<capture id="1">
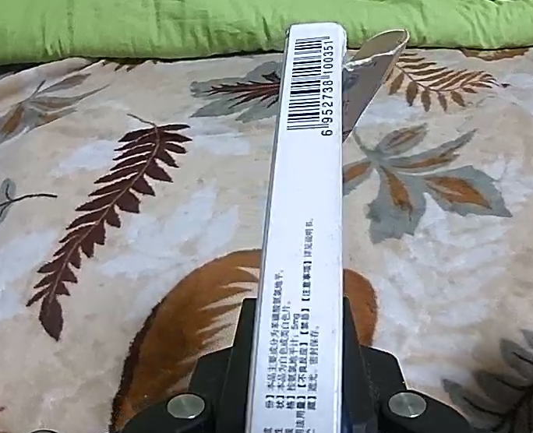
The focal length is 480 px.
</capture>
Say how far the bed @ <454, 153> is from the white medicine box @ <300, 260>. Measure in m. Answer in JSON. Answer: {"result_m": 0.321}
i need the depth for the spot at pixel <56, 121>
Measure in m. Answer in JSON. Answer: {"result_m": 0.404}
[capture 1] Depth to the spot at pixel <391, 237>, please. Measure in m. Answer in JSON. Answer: {"result_m": 0.293}
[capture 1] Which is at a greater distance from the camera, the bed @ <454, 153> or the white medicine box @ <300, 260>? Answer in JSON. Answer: {"result": "bed"}
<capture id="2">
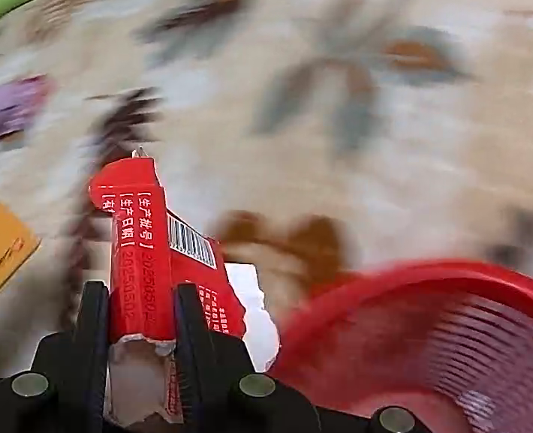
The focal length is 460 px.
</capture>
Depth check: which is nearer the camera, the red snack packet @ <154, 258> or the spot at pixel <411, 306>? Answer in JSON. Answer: {"result": "red snack packet @ <154, 258>"}
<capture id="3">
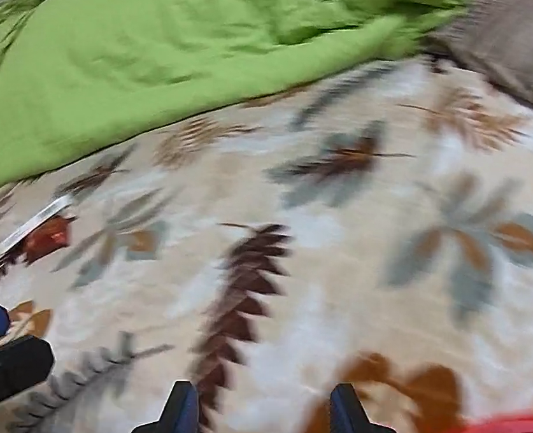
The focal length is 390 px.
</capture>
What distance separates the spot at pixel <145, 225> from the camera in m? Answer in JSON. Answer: {"result_m": 0.415}
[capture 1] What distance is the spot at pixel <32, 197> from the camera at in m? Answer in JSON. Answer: {"result_m": 0.328}
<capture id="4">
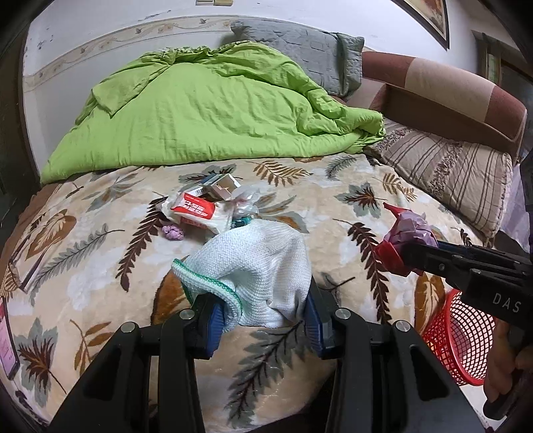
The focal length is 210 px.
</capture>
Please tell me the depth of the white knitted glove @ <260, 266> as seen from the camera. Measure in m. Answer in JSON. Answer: {"result_m": 0.091}
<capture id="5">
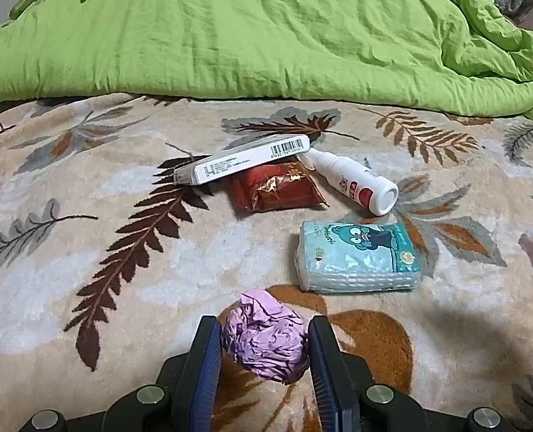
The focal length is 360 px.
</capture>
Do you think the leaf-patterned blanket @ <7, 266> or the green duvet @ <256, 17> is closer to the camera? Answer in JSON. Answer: {"result": "leaf-patterned blanket"}
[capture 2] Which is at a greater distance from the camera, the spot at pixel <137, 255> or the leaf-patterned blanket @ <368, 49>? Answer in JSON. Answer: {"result": "leaf-patterned blanket @ <368, 49>"}
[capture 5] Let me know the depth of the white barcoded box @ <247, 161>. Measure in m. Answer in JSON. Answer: {"result_m": 0.285}
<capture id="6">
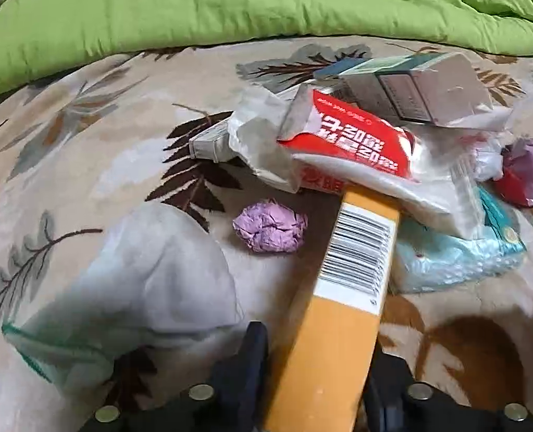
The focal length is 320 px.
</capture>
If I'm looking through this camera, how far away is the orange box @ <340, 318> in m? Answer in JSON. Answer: {"result_m": 0.093}
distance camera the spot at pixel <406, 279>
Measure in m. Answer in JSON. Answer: {"result_m": 0.133}
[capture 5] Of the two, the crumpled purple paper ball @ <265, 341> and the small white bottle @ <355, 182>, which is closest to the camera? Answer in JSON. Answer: {"result": "crumpled purple paper ball"}
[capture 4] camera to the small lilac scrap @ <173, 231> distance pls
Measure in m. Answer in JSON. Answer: {"result_m": 0.300}
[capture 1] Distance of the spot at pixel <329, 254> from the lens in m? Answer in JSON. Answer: {"result_m": 0.083}
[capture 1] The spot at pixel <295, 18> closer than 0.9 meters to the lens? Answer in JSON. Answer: {"result": true}
